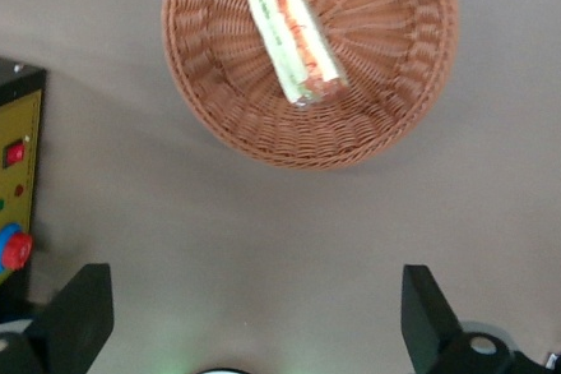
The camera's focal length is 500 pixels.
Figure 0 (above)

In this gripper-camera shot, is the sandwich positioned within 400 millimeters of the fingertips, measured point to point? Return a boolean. True
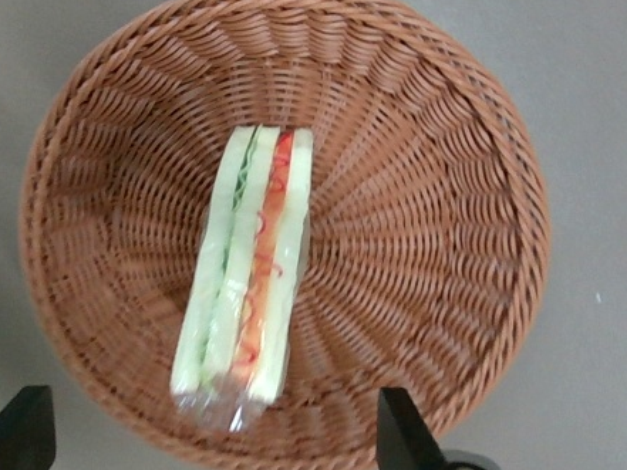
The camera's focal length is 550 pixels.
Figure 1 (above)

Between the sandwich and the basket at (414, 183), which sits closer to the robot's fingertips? sandwich
